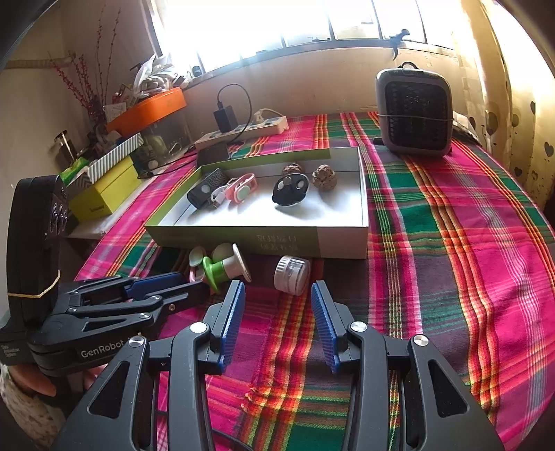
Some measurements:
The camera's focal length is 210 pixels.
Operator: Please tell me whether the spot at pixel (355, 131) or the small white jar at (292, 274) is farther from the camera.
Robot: The spot at pixel (355, 131).
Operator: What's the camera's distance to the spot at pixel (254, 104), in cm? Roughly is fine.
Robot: 57 centimeters.
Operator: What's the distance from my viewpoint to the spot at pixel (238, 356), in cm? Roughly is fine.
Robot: 13 centimeters.
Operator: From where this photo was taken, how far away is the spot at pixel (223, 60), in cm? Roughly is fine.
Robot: 50 centimeters.
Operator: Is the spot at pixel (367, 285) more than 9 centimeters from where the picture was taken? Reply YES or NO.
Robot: YES.
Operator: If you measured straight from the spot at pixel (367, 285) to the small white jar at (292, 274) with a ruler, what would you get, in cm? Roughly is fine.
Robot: 6 centimeters.
